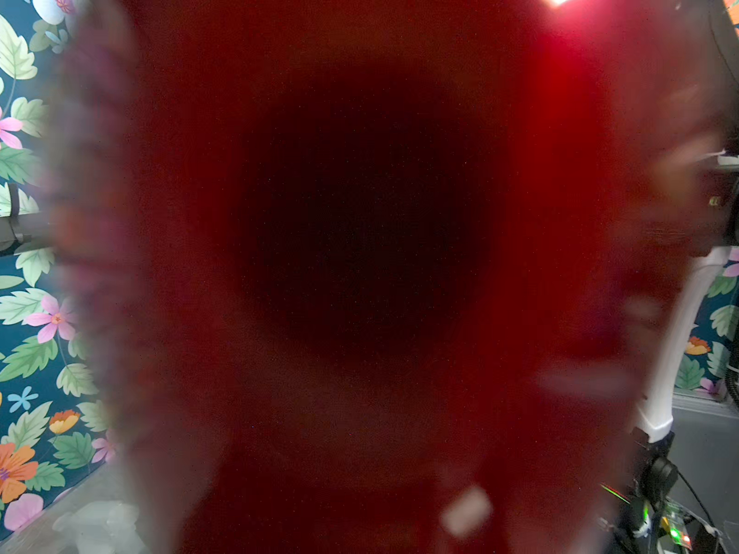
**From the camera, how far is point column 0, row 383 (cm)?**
42.8 cm

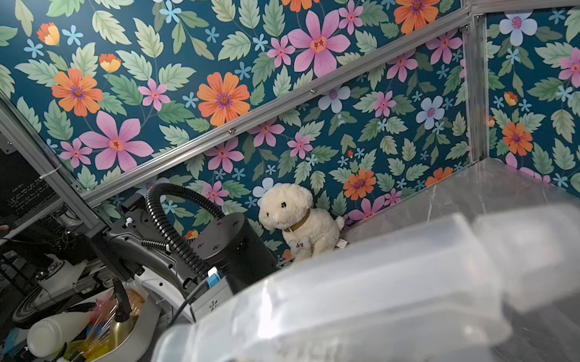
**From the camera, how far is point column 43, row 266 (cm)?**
109.8 cm

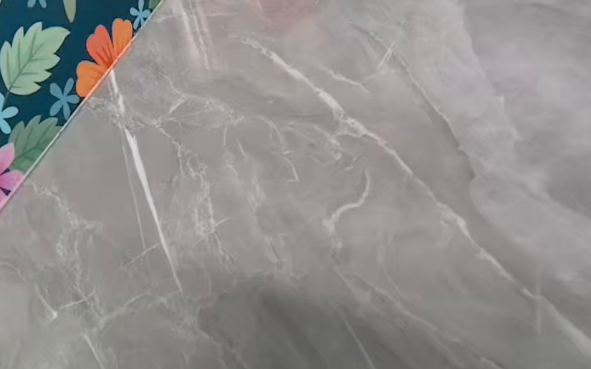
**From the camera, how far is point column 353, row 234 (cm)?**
25.5 cm

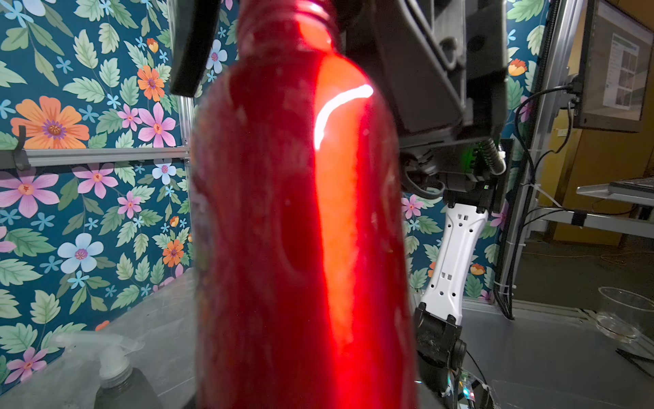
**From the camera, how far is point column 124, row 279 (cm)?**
65.0 cm

